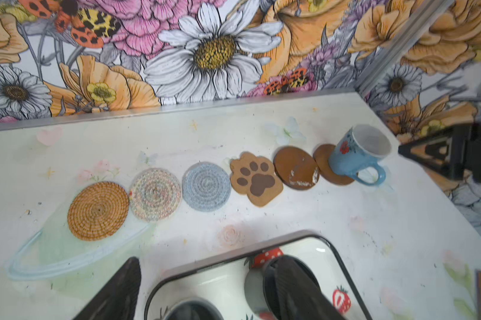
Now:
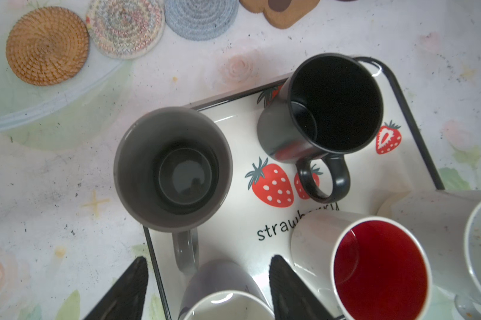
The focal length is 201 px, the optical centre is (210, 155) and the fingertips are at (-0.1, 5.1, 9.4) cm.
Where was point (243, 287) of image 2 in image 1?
out of view
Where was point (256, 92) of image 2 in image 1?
[243, 257]
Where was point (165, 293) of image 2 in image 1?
out of view
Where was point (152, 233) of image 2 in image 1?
out of view
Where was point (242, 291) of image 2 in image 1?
out of view
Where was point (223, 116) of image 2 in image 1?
[219, 275]
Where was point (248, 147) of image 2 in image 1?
[237, 303]
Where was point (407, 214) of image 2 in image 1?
out of view
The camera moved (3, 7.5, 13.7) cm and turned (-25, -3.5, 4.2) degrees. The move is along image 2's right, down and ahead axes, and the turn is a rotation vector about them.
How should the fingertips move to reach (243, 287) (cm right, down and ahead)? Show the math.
Same point in image 1: out of view, so can't triangulate
Depth ≈ 16.1 cm
Right of the camera ≈ 2.7 cm
Down from the camera ≈ 10.0 cm
From the fingertips = (right, down, depth) - fingertips = (2.7, 10.0, 16.1) - (-0.1, 5.1, 9.4) = (2.8, 4.9, 6.7) cm
Would the fingertips close on that exact spot? no
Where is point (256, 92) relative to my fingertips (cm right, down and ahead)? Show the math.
Same point in image 1: (243, 257)
Lens distortion: small, but non-square pixels can throw off triangulation
Depth ≈ 25.4 cm
Right of the camera ≈ 5.8 cm
Down from the camera ≈ -7.4 cm
From the fingertips = (right, down, depth) - fingertips = (5.8, -7.4, 25.4) - (-0.1, 5.1, 9.4) = (5.9, -12.5, 16.0) cm
Would the fingertips close on that exact spot? no
